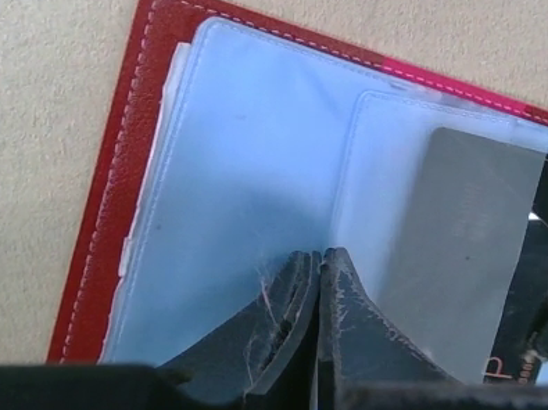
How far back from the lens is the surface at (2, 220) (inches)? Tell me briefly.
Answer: The surface at (2, 220) appears at a camera distance of 5.6 inches.
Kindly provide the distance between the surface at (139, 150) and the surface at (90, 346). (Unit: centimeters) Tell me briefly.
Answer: The distance of the surface at (139, 150) from the surface at (90, 346) is about 5.0 centimeters.
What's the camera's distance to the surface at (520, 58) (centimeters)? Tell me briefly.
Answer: Relative to the camera, the surface at (520, 58) sits at a depth of 15.3 centimeters.
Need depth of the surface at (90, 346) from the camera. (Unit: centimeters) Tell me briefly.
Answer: The estimated depth of the surface at (90, 346) from the camera is 15.3 centimeters.
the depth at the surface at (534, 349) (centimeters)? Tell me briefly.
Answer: Looking through the camera, the surface at (534, 349) is about 16.6 centimeters away.
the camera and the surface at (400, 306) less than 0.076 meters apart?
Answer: No.
